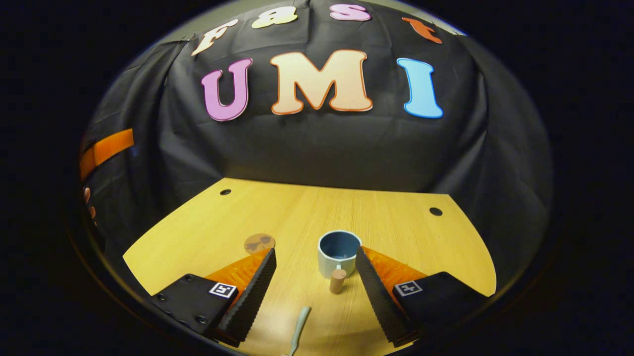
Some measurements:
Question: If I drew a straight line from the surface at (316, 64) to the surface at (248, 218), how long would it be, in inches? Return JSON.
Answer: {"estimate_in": 25.9}

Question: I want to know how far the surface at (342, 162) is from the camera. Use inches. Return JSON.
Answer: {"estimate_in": 24.0}

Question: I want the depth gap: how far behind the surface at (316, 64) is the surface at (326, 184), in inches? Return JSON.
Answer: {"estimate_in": 9.8}

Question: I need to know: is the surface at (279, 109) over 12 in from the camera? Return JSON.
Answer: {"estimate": true}

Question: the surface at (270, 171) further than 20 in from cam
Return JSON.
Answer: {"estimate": true}

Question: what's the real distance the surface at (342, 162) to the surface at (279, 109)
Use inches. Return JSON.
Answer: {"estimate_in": 13.5}

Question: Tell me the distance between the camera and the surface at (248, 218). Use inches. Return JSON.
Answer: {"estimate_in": 18.9}

